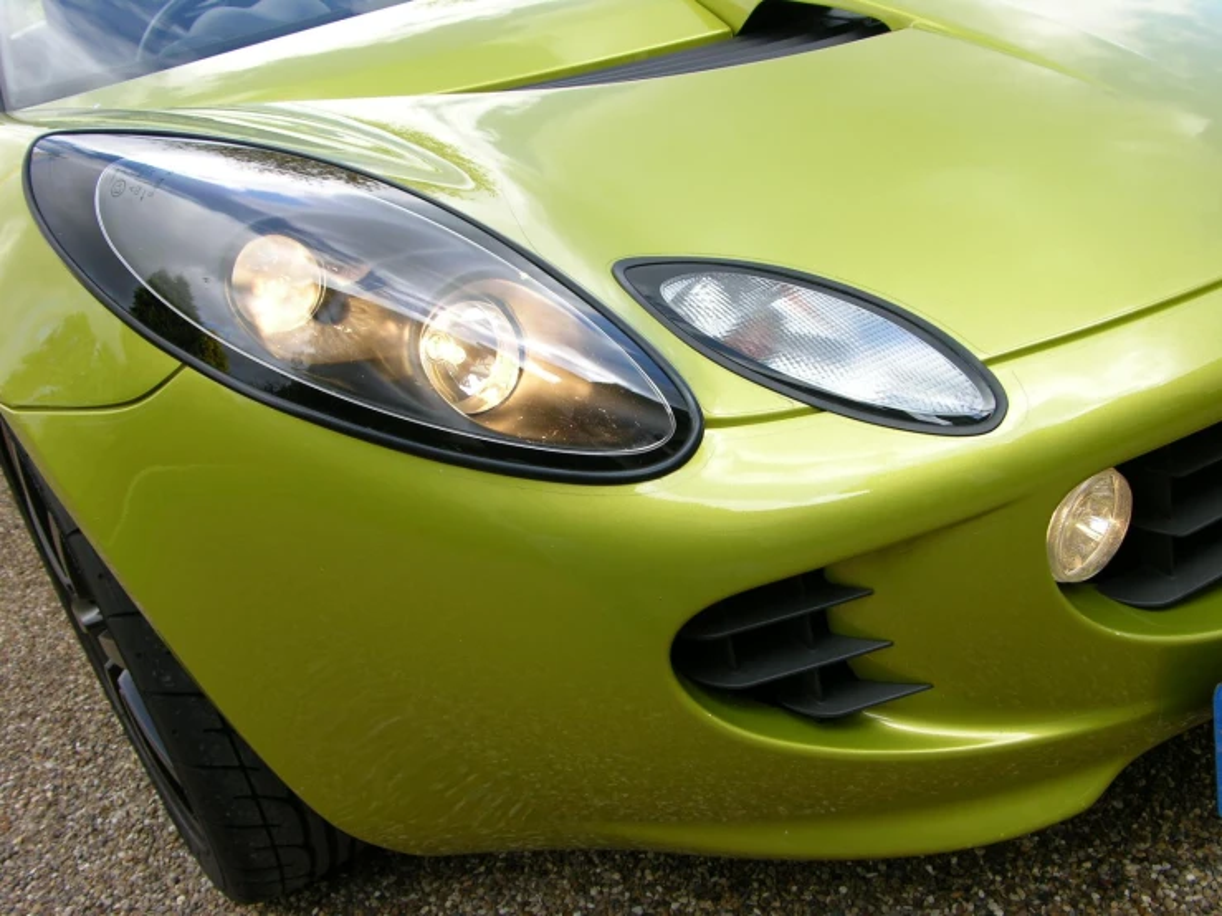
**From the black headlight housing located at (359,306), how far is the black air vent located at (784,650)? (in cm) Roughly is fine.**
38 cm

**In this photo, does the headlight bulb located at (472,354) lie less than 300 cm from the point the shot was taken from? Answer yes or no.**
Yes

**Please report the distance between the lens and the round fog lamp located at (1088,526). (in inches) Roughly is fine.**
51 in

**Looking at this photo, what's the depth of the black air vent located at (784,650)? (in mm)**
1286 mm

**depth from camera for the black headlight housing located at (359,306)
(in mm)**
1280 mm

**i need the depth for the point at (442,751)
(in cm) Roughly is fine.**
133 cm

